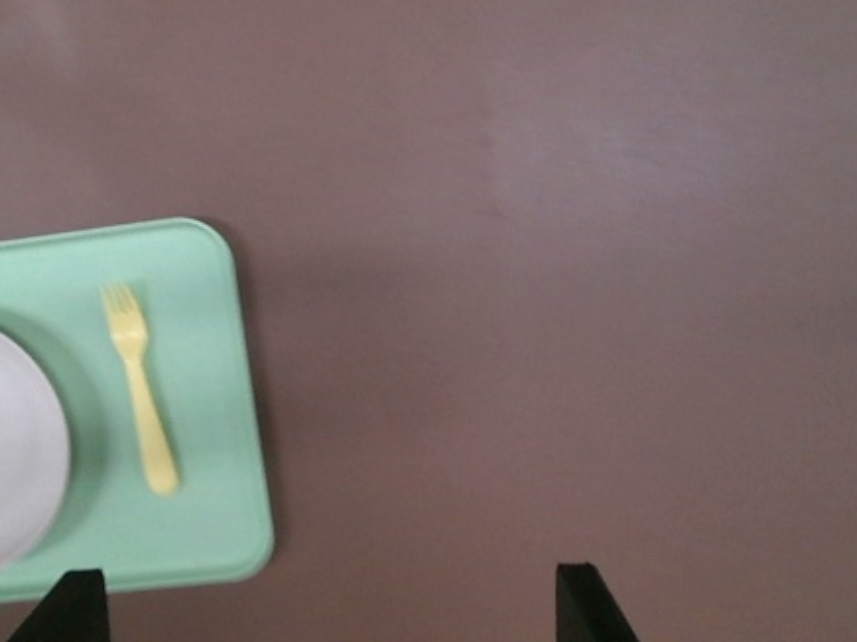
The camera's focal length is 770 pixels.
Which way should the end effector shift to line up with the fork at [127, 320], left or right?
Left
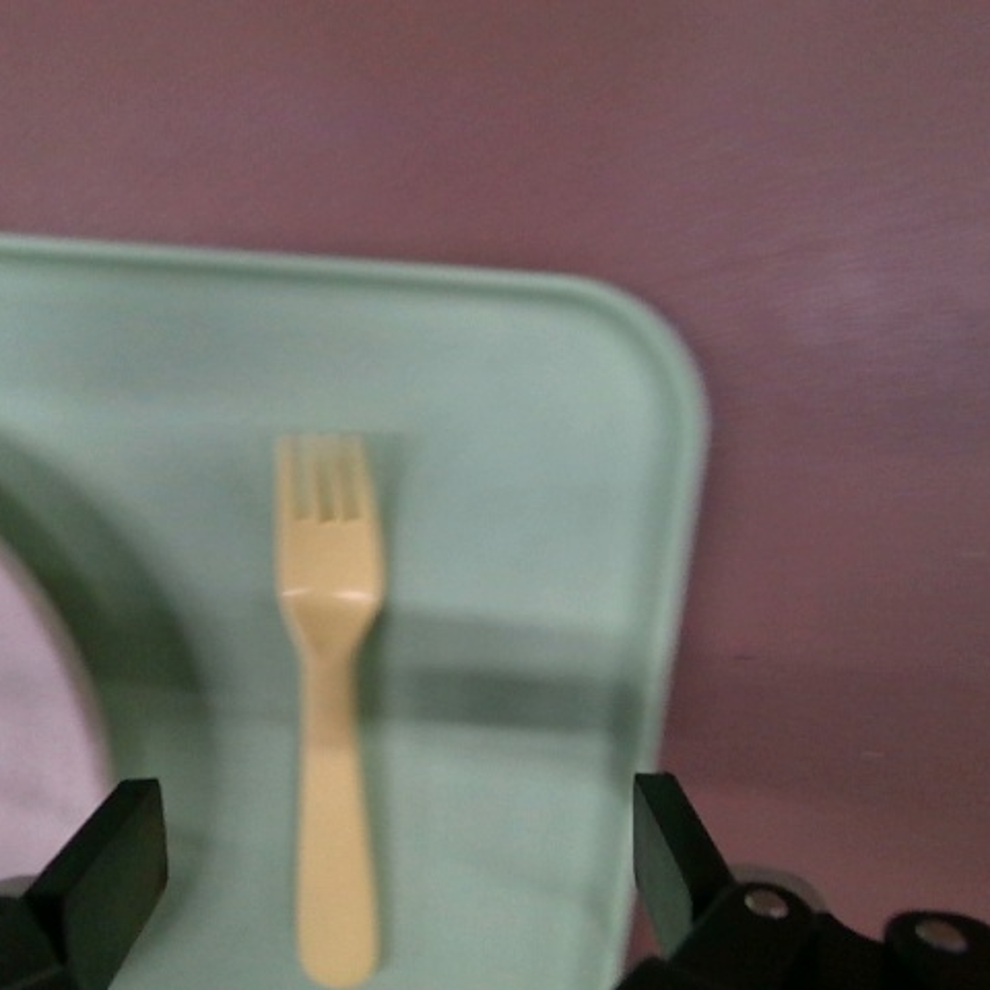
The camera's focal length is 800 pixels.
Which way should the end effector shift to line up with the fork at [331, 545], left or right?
Left
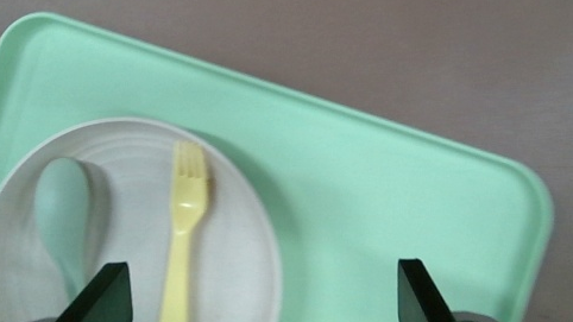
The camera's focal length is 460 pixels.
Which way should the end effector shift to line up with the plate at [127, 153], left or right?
Left
